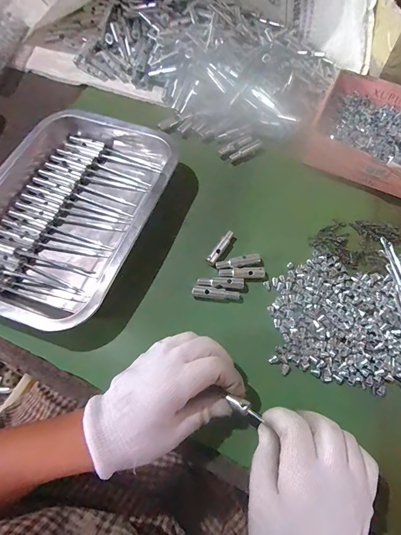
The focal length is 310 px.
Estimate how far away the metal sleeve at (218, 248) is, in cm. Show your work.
Edge pixels: (233, 232), (209, 265)
True span ≈ 4.7 cm
Span in pixels = √((233 - 209)² + (265 - 232)²) = 41 px
Distance from the camera = focal length × true span / span in pixels = 310 × 4.7 / 41 = 35.5 cm
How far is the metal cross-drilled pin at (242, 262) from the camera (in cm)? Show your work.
Edge pixels: (215, 263), (262, 260)
True span ≈ 5.3 cm
Span in pixels = √((262 - 215)² + (263 - 260)²) = 47 px
Distance from the camera = focal length × true span / span in pixels = 310 × 5.3 / 47 = 35.0 cm
